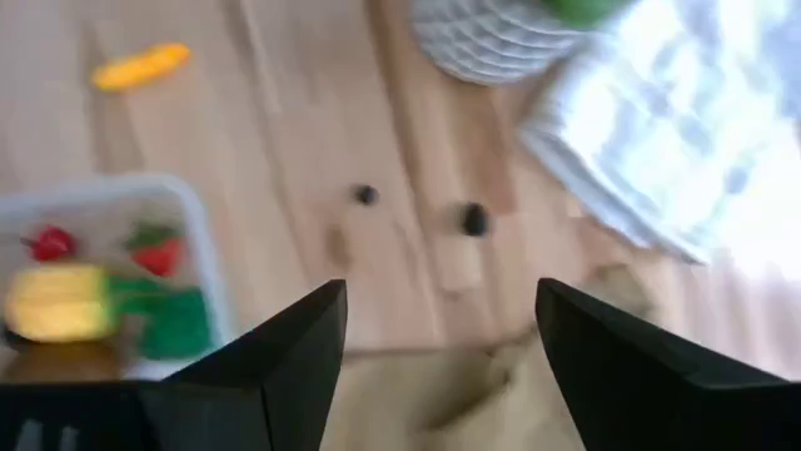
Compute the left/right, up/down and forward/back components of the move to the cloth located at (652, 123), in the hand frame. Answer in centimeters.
18.9cm right, 1.8cm up, 24.6cm forward
